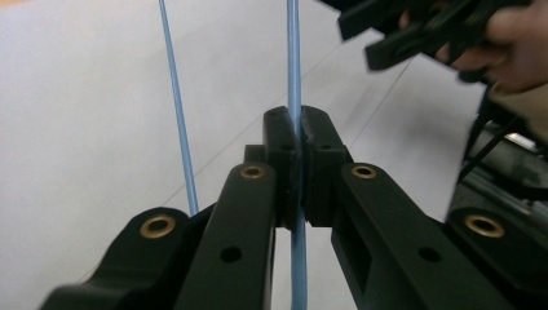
Camera-to-surface at <303, 145> range, in centimetres?
9.9 centimeters
Camera-to-surface at <54, 26> range, in centimetres?
30.3 centimeters
Camera-to-surface at <115, 34> range, in centimetres?
31.4 centimeters
Camera-to-surface at <73, 41> range, in centimetres?
29.4 centimeters
Camera-to-surface at <432, 62> range, in centimetres?
40.3 centimeters
